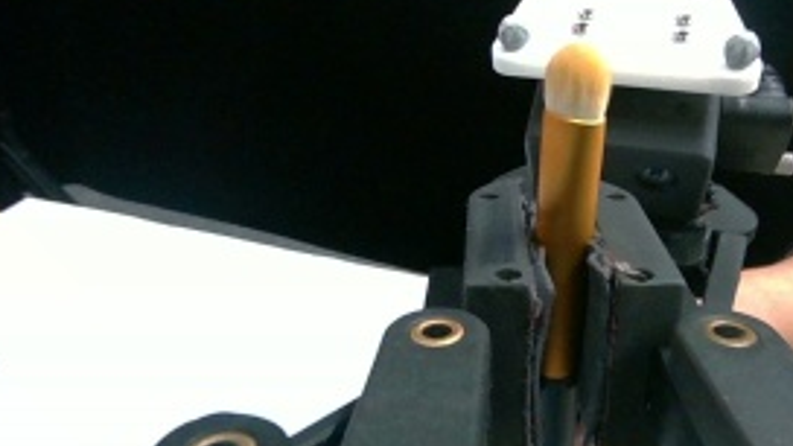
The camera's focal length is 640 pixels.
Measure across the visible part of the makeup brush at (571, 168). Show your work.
Actual size ≈ 4.9 cm
Edge pixels: (555, 378), (581, 43)
Apparent size = √((581 - 555)² + (378 - 43)²) = 336 px
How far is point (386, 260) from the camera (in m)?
1.417
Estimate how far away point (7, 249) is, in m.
0.475
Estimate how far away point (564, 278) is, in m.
0.092
